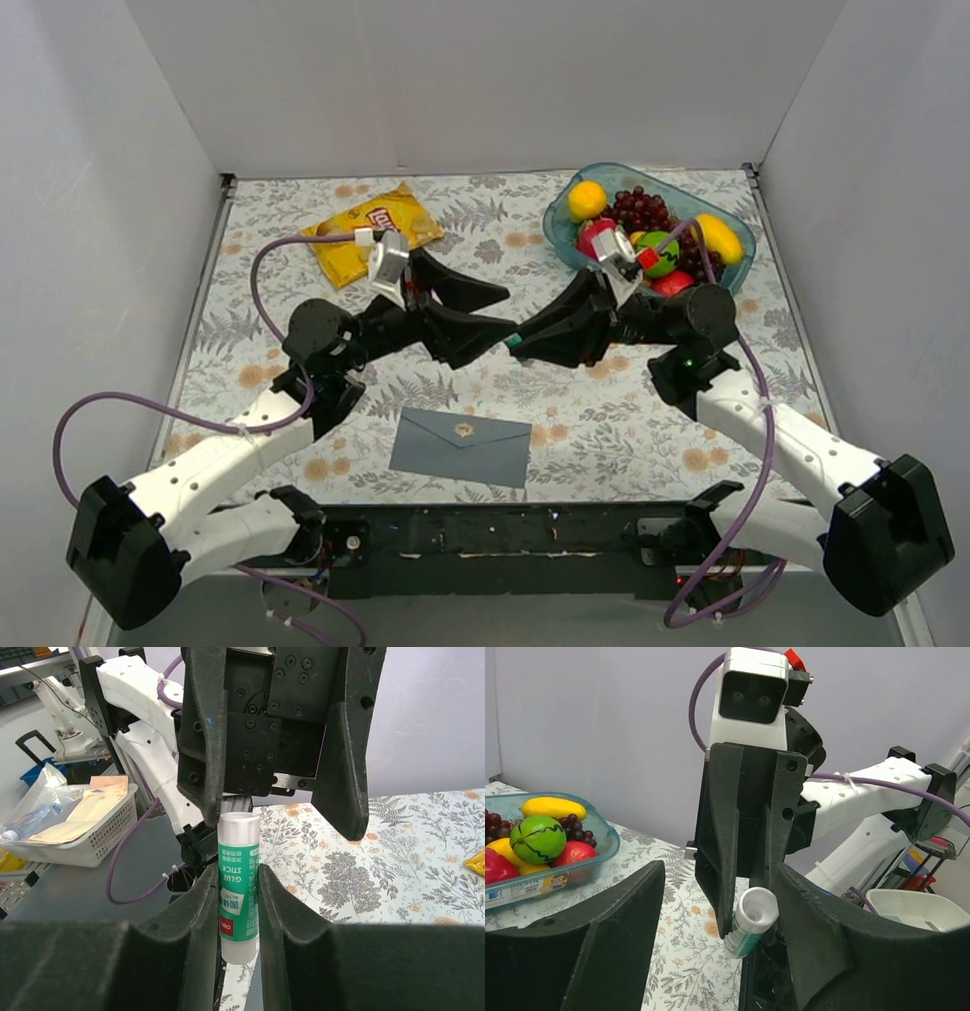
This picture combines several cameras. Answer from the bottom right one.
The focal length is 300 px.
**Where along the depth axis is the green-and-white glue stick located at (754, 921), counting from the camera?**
14.6 cm

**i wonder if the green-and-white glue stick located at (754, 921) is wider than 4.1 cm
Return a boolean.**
False

